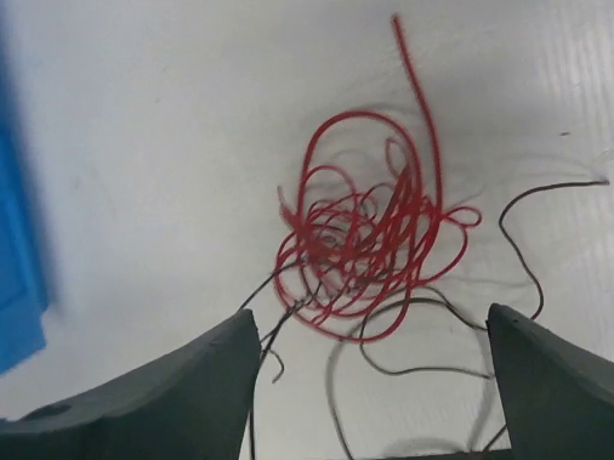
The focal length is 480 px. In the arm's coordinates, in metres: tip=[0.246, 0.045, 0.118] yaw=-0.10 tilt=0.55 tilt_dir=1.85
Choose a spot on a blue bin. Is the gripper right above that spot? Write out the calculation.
Blue bin: at (16, 285)
Going straight down, the gripper lands at: (423, 217)
Error right in the image: about -0.250 m
Error up in the image: about -0.050 m
Image right, in the arm's axes = (cos(yaw), sin(yaw)) = (cos(-0.10), sin(-0.10)) = (0.995, -0.100)
Image up, in the arm's axes = (-sin(yaw), cos(yaw)) = (0.100, 0.995)
Move = error right * image right + error up * image up = -0.250 * (0.995, -0.100) + (-0.050) * (0.100, 0.995) = (-0.254, -0.025) m
Target = tip + move = (0.246, 0.045) + (-0.254, -0.025) = (-0.008, 0.020) m
Distance to move = sqrt((-0.254)^2 + (-0.025)^2) = 0.255 m
Lined up (within 0.02 m)? 0.255 >= 0.02, so no
